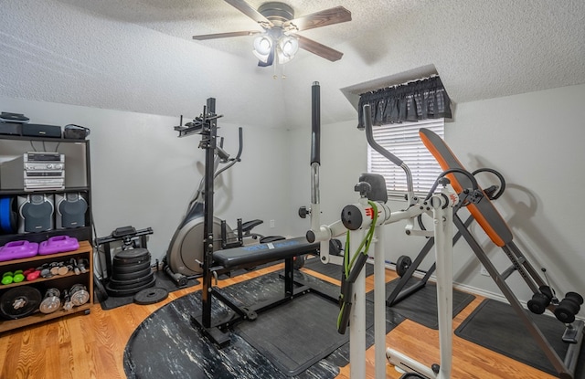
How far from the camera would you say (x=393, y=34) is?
245 cm

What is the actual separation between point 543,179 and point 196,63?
345 cm

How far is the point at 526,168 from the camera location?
2.49 meters

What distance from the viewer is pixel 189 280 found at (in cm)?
313

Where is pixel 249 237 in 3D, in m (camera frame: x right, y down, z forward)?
(-0.60, 0.68, 3.94)

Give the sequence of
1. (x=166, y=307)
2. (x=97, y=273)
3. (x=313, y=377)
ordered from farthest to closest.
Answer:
(x=97, y=273)
(x=166, y=307)
(x=313, y=377)

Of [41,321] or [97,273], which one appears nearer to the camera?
[41,321]

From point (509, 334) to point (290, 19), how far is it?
286 centimetres

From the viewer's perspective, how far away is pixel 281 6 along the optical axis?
2018 millimetres

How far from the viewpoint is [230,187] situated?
13.3 ft

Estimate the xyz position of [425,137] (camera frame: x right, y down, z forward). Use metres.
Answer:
(1.13, -0.44, 2.38)

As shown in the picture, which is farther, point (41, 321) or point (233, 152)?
point (233, 152)

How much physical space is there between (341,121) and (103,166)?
2.96 meters

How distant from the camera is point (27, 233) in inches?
96.7

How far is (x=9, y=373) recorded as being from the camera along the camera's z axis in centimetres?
174

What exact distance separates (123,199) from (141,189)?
0.69 ft

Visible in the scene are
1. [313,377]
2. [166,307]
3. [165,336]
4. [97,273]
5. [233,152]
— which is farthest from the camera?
[233,152]

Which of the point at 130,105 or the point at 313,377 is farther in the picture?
the point at 130,105

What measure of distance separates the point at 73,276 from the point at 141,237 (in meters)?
0.70

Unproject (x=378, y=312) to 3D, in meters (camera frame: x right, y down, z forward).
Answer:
(0.39, 0.55, 1.26)

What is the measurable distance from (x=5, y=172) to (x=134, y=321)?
1808 mm

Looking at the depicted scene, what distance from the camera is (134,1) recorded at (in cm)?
207

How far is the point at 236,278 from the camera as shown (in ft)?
10.8
